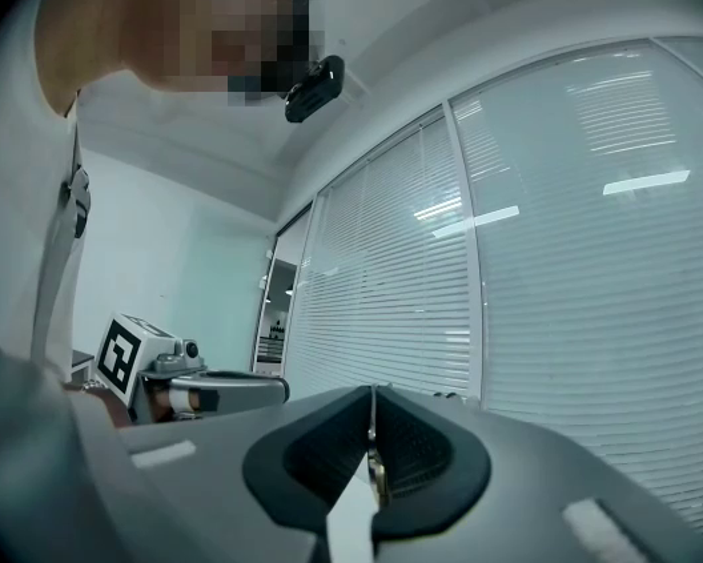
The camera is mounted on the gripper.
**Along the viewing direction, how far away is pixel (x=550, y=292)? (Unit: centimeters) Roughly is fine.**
33 centimeters

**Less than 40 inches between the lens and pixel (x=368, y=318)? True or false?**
True

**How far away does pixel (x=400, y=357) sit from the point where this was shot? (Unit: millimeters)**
606 millimeters

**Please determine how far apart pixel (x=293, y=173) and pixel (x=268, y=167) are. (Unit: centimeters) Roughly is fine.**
35 centimeters

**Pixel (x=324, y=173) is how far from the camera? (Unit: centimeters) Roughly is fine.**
157 centimeters

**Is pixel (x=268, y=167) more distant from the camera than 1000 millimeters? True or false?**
True

